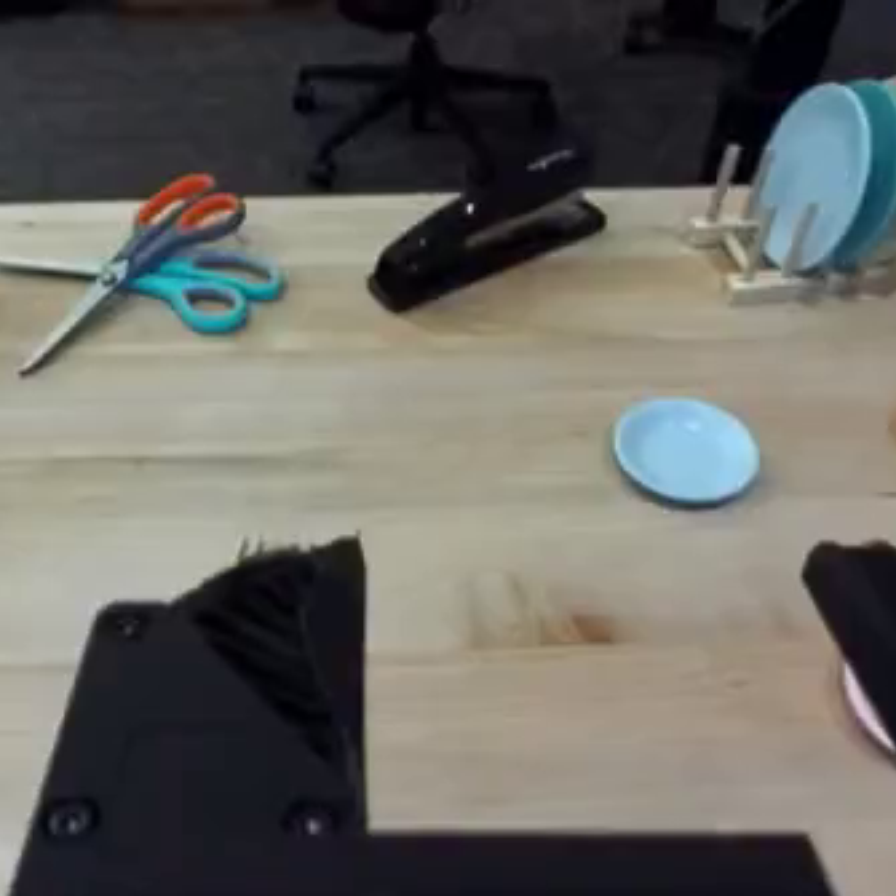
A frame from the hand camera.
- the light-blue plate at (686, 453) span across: 7.8 cm
